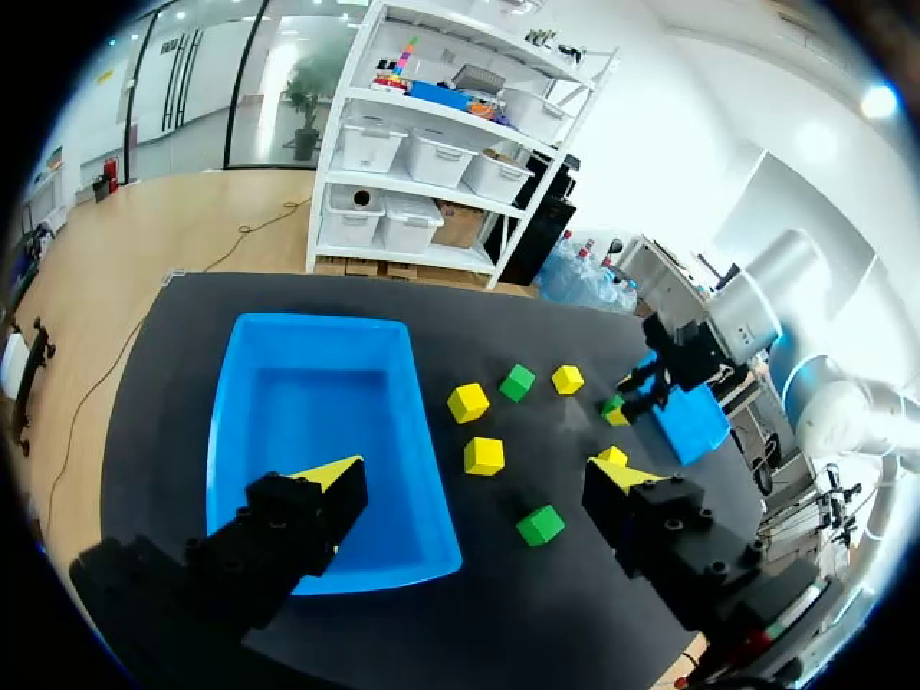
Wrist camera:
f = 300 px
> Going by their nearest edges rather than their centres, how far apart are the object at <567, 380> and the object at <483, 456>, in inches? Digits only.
6.2
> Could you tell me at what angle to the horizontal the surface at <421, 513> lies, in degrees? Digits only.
85
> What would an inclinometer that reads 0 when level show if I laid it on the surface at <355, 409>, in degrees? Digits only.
1
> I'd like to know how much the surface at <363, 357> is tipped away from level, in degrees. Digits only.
89
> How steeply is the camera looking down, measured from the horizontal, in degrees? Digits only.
42
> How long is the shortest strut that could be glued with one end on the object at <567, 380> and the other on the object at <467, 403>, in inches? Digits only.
5.5
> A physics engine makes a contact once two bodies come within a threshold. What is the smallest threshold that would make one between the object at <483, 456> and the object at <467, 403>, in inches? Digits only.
1.1
